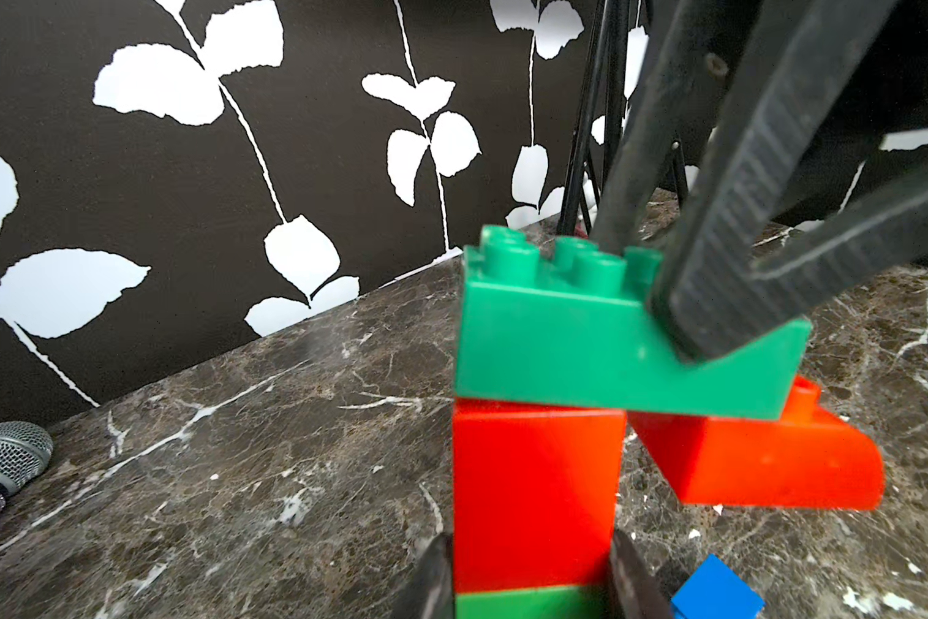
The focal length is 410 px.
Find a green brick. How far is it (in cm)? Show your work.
Pixel: (560, 337)
Edges: (626, 408), (641, 248)
Size in the image = √((641 − 626)² + (408 − 248)²) = 161 px
Physical size ≈ 2.6 cm
Depth = focal length × physical size / size in the image = 410 × 2.6 / 161 = 6.6 cm
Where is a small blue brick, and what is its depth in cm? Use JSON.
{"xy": [716, 603], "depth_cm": 22.1}
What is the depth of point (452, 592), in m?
0.082
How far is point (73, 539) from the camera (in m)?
0.305
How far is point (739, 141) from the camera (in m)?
0.056
